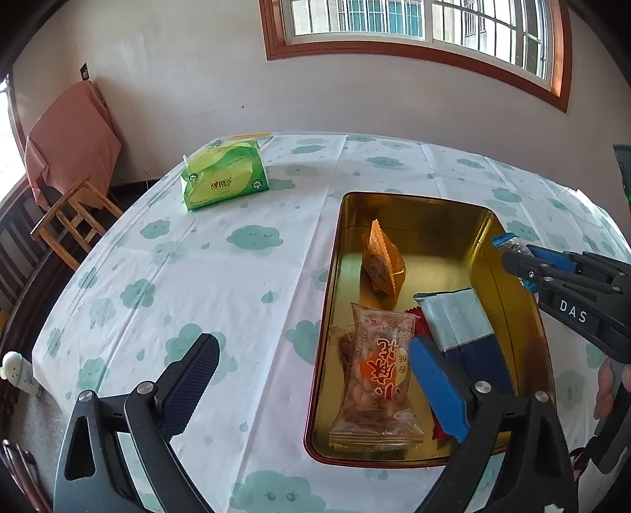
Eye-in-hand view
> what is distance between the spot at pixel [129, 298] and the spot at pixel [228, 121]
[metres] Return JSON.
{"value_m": 1.290}
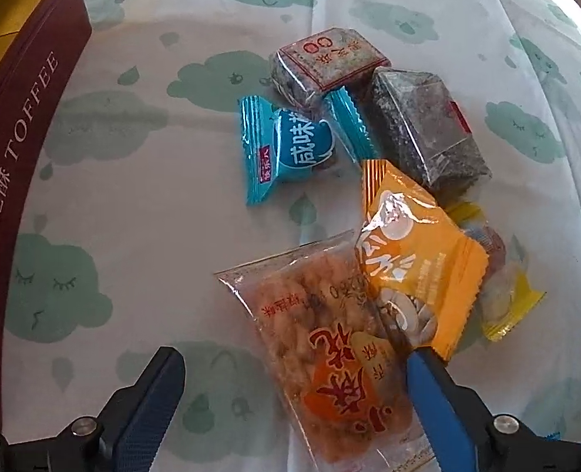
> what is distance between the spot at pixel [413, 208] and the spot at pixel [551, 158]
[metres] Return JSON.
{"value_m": 0.156}
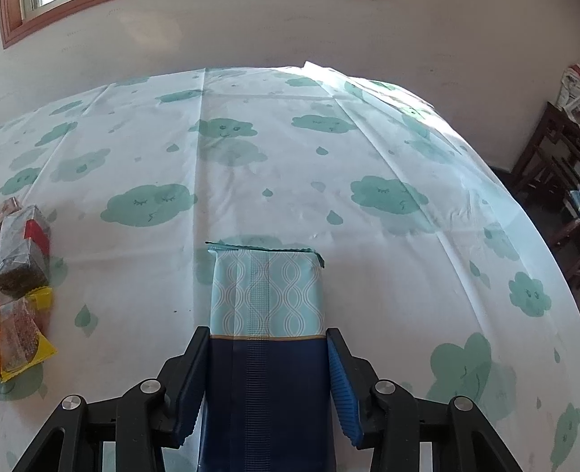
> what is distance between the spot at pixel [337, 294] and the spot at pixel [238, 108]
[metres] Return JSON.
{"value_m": 0.241}
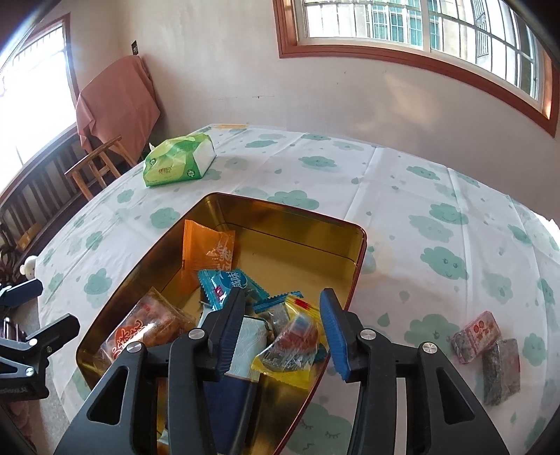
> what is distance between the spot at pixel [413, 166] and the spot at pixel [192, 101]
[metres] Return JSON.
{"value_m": 1.764}
